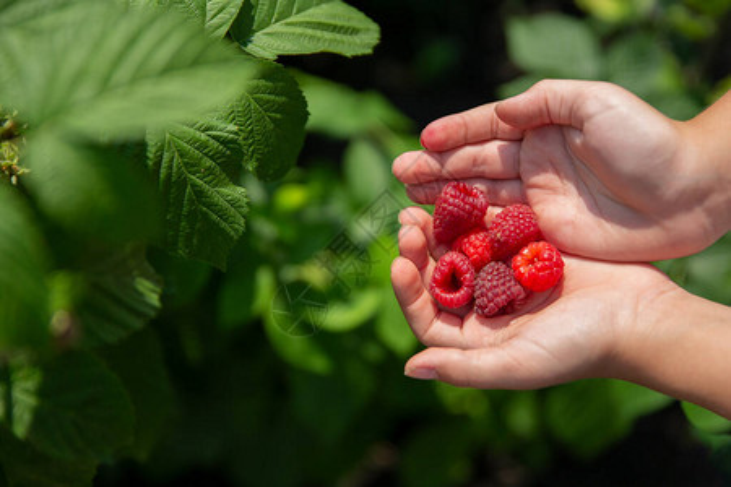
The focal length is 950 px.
**Question:** distance camera the red raspberry at (458, 211)
Report lengths in inches. Tell me briefly.
**Answer:** It's roughly 20.2 inches from the lens.

**Question:** The pile of raspberry at (489, 254) to the spot at pixel (569, 305), how far (inches)? Tell me briefly.
**Answer:** Somewhere around 2.8 inches.

**Question:** Tell me how far into the scene the pile of raspberry at (489, 254) sits, measured from the camera. Report lengths in inches. Tell me briefly.
**Answer:** I'd say 21.0 inches.

**Question:** Say the depth of the spot at pixel (569, 305). Report lengths in inches. Tell me briefly.
**Answer:** That's 18.8 inches.

**Question:** Please tell me the depth of the spot at pixel (687, 166) as seen from the camera. Report lengths in inches. Tell me briefly.
**Answer:** Maybe 19.1 inches.

**Question:** Find the depth of the spot at pixel (533, 135). Report lengths in inches. Tell me briefly.
**Answer:** It's 20.4 inches away.

